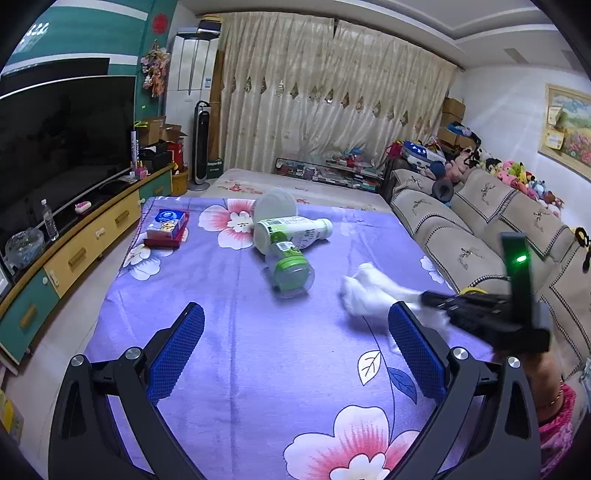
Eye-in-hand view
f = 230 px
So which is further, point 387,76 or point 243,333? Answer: Point 387,76 is further.
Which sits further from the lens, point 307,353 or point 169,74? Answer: Point 169,74 is further.
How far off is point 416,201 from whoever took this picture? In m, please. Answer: Roughly 1.73 m from the viewpoint.
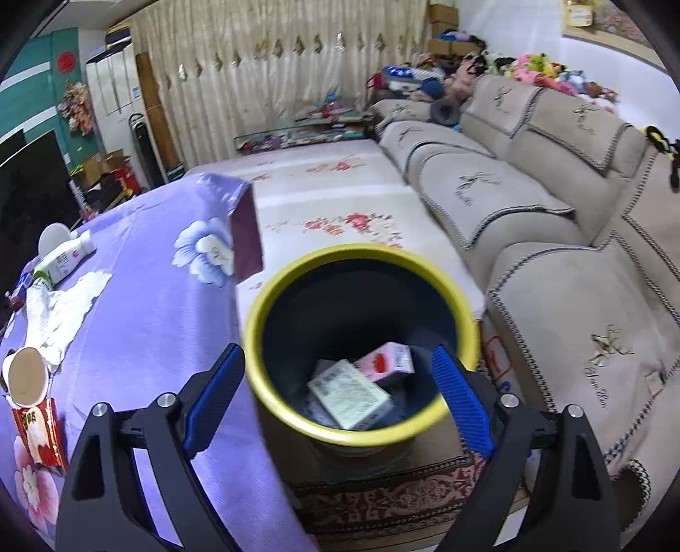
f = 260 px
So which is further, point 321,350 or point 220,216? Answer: Point 321,350 is further.
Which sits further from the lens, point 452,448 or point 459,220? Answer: Point 459,220 is further.
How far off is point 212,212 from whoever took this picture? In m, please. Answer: Roughly 0.34 m from the viewpoint.
